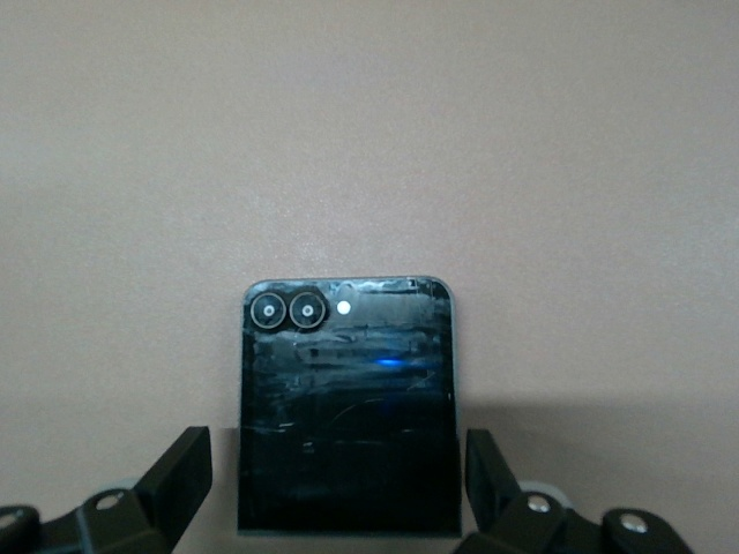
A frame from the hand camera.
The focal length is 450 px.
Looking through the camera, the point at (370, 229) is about 16.7 centimetres away.
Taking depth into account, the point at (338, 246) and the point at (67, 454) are 12.8 centimetres apart.
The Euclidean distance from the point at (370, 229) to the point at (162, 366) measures 9.3 centimetres.
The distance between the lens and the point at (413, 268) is 16.4 centimetres.
